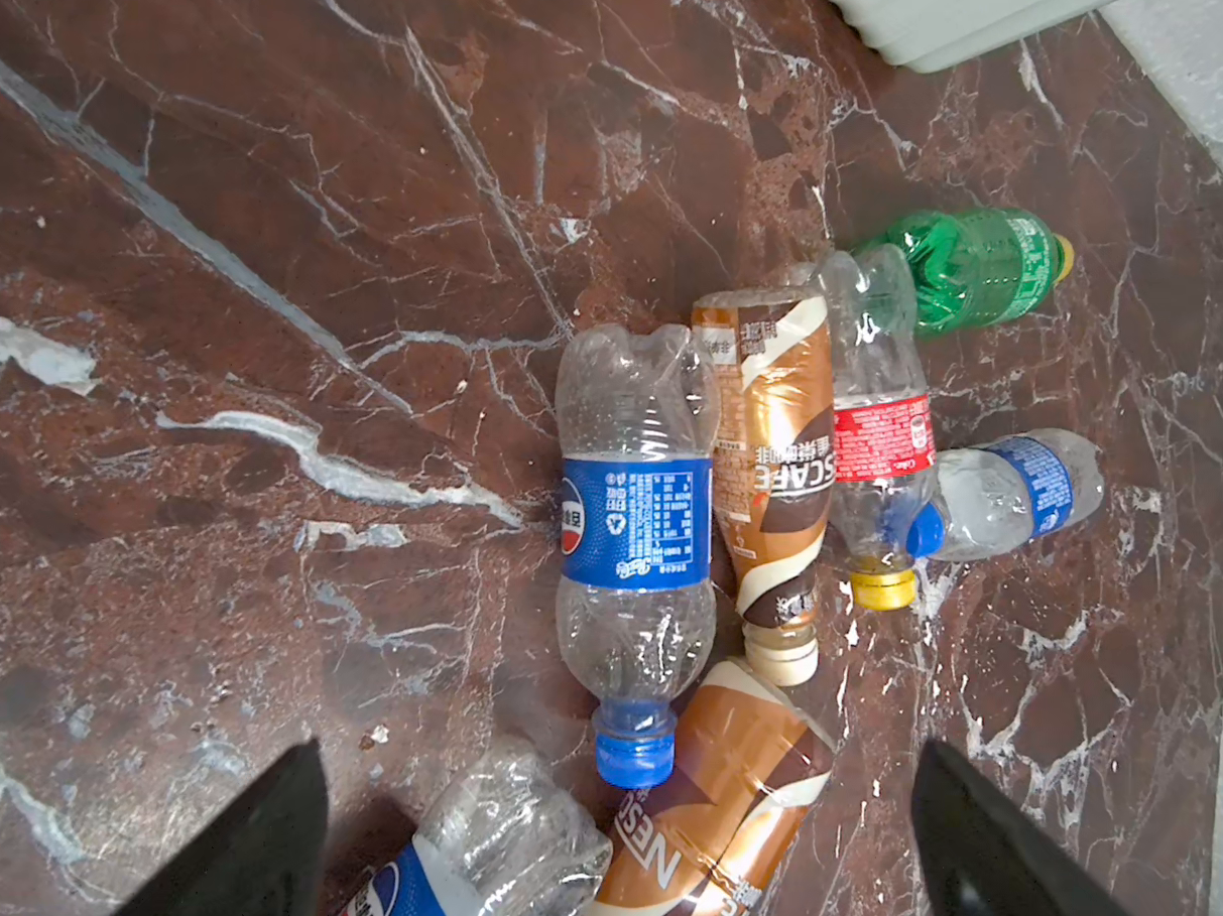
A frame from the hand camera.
Query: With pixel x growing to the right, is the x of the blue-labelled bottle at (632, 385) minus the x of the green bottle at (988, 259) positive or negative?
Result: negative
Query: Between the blue-labelled bottle at (632, 385) and the green bottle at (988, 259), which would max() with key set to pixel x return, the blue-labelled bottle at (632, 385) or the green bottle at (988, 259)?
Result: the green bottle
Query: Suppose a depth-based mist overlay is applied to the picture. Which of the blue-labelled bottle at (632, 385) or the green bottle at (988, 259) would be hidden less by the mist?
Result: the blue-labelled bottle
